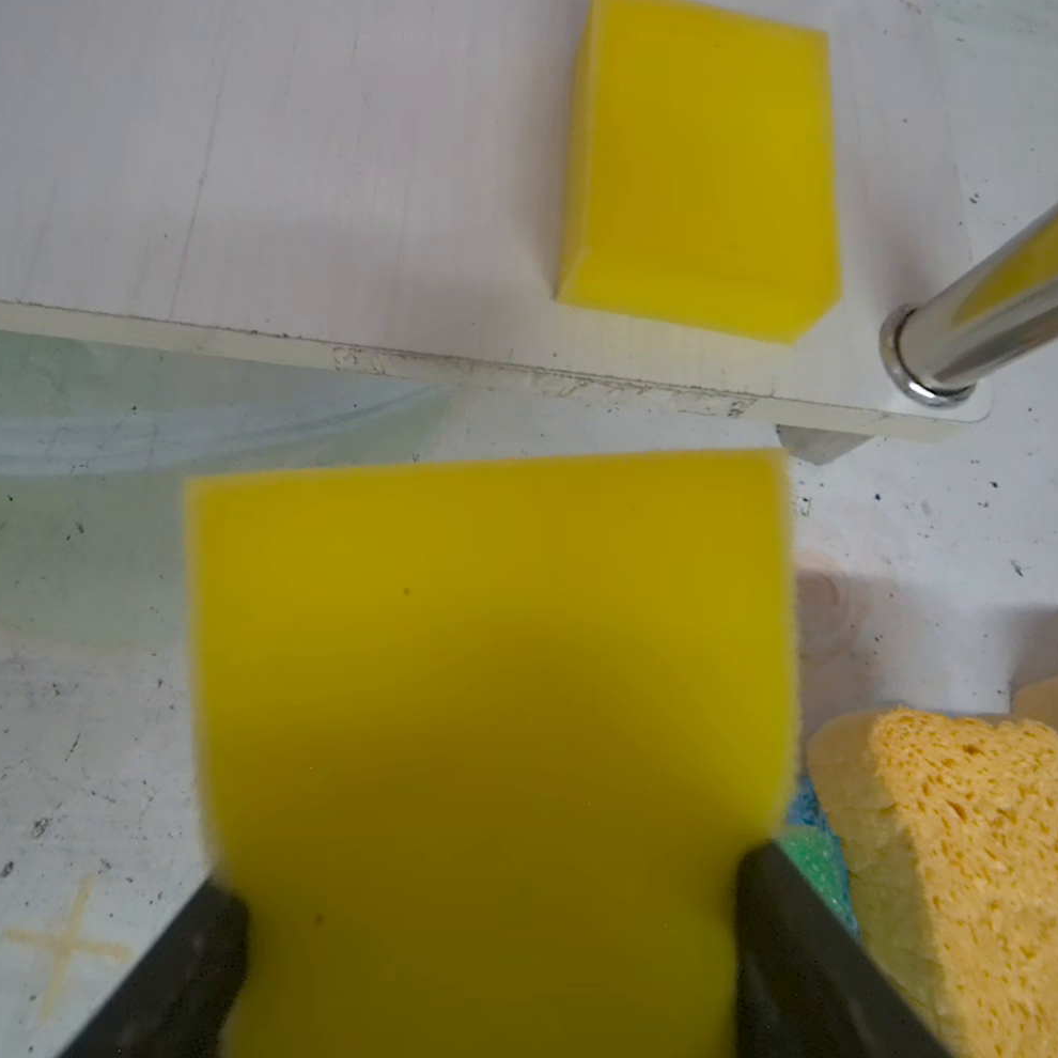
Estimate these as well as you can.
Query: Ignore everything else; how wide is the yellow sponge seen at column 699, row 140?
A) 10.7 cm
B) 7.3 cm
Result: B
